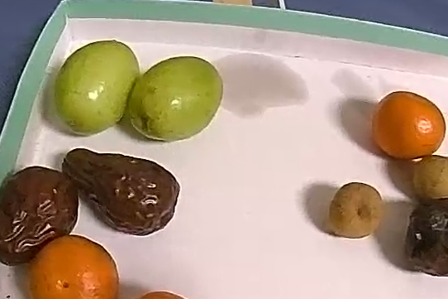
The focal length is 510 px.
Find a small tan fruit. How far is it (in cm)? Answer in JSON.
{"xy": [358, 206], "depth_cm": 21.1}
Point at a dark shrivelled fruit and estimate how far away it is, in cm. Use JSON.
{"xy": [133, 195], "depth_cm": 20.2}
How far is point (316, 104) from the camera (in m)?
0.270
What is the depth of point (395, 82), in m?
0.284
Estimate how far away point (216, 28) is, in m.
0.280
